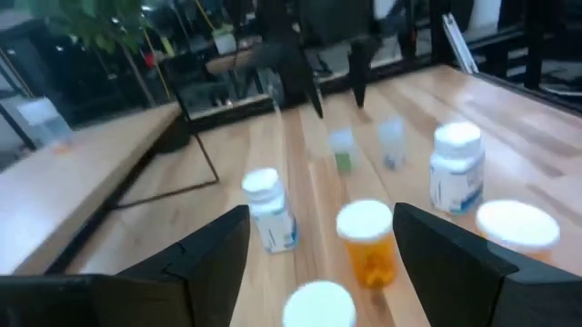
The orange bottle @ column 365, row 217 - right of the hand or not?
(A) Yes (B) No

A

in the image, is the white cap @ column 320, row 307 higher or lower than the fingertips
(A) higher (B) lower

B

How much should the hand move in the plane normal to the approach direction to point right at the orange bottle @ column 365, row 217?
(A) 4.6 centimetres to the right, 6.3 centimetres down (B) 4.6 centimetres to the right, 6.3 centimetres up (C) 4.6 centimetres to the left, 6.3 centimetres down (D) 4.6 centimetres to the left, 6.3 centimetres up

A

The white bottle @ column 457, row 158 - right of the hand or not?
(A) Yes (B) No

A

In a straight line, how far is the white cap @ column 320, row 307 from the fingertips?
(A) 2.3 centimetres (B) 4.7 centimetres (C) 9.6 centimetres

C

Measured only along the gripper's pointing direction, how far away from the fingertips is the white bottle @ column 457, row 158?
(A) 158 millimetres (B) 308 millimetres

A

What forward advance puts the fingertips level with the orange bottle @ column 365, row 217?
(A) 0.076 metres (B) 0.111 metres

B

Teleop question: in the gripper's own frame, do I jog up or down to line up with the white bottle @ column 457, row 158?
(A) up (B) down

B

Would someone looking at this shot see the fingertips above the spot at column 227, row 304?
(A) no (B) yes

B

